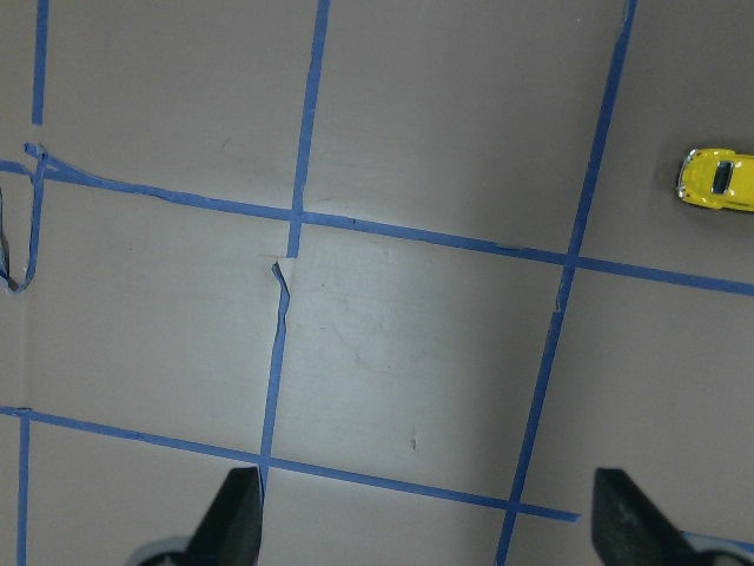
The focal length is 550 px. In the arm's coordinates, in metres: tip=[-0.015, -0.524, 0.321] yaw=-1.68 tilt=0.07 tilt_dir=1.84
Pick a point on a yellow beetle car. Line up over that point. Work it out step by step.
Yellow beetle car: at (715, 179)
Where the gripper would land: (422, 297)
Gap right in the image ≈ 0.227 m
Gap up in the image ≈ 0.095 m
Image right, in the arm's axes = (cos(yaw), sin(yaw)) = (cos(-1.68), sin(-1.68)) = (-0.109, -0.994)
Image up, in the arm's axes = (-sin(yaw), cos(yaw)) = (0.994, -0.109)
Move = gap right · image right + gap up · image up = 0.227 · (-0.109, -0.994) + 0.095 · (0.994, -0.109) = (0.070, -0.236) m
Goal = tip + move = (-0.015, -0.524) + (0.070, -0.236) = (0.055, -0.760) m
Distance to move = √(0.070² + (-0.236)²) = 0.246 m
Already lined up (within 0.02 m)? 0.246 ≥ 0.02, so no
